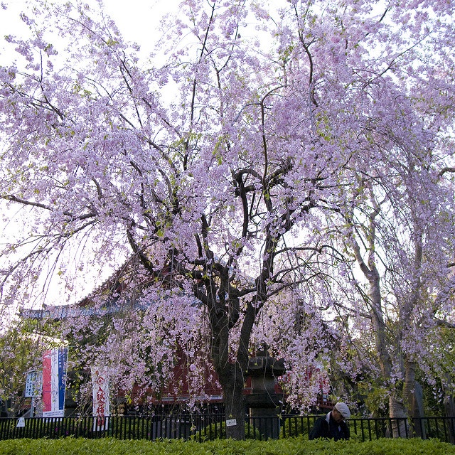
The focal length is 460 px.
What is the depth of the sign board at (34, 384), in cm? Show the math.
Edges: (34, 370), (32, 397)
True size ≈ 39.9 cm
Apparent size = √((34 - 32)² + (397 - 370)²) = 27 px
Depth = focal length · true size / apparent size = 460 · 39.9 / 27 = 679.8 cm
